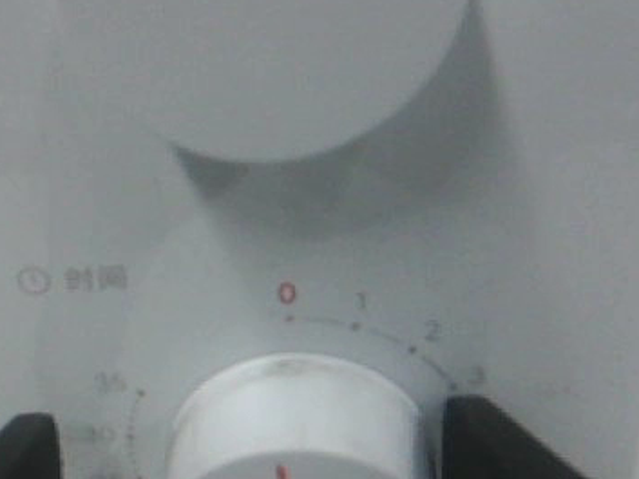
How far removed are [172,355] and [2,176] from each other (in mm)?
32

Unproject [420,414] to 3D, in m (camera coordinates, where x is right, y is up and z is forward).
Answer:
(0.013, -0.023, 0.121)

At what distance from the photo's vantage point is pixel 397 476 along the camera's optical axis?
0.350 feet

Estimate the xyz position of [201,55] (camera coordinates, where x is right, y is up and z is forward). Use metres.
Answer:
(-0.010, 0.016, 0.078)

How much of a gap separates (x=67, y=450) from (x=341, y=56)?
0.242 ft

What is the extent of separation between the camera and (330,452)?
4.10 inches

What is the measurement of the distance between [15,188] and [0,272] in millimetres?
12

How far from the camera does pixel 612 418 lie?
12.4 cm

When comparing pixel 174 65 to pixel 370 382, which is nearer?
pixel 174 65

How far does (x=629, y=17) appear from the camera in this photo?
94 mm

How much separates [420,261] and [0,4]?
0.055m

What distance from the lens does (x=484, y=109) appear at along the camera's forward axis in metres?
0.099

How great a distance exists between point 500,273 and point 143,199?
43mm

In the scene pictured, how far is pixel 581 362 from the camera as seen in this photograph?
11.9 cm

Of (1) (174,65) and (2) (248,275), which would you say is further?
(2) (248,275)

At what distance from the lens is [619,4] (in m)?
0.094

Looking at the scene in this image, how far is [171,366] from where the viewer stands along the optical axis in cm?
11.6

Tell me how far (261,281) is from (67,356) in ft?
0.092

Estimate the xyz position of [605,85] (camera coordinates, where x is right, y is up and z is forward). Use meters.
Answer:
(0.030, 0.016, 0.098)

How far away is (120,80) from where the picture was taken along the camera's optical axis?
0.261 ft
